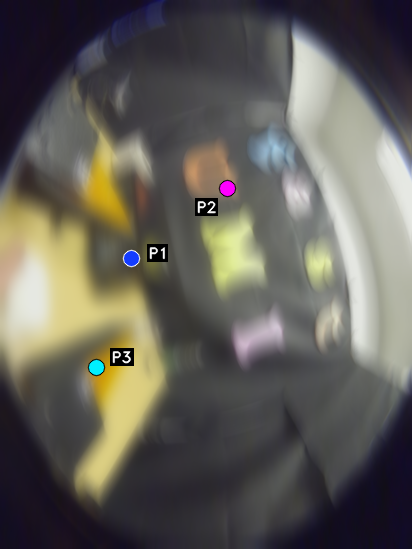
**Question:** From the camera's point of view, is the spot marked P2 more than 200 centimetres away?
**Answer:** No

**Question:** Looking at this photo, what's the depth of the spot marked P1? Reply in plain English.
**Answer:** The camera is 38.2 centimetres from the spot marked P1.

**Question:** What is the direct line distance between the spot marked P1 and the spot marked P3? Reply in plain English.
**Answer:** It's about 33.9 centimetres.

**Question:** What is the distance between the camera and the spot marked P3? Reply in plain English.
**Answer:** It's about 7.8 centimetres away.

